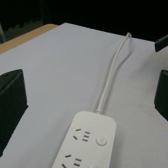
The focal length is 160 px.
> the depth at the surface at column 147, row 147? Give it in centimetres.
24.7cm.
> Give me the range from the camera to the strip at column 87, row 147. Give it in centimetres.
21.5cm.
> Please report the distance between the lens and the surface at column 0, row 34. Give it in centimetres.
170.0cm.
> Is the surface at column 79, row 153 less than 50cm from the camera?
Yes.
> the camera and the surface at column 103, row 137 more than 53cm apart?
No.
